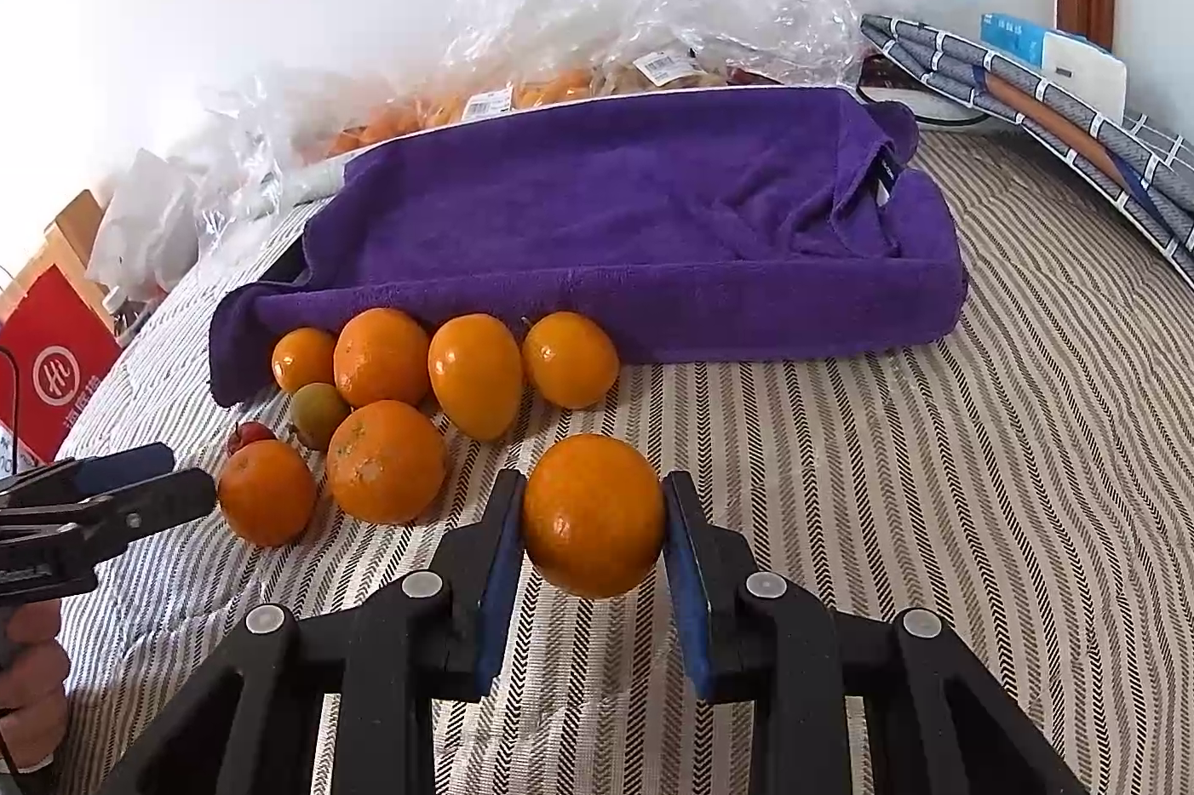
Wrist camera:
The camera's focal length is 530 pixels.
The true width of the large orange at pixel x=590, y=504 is 2.9 cm.
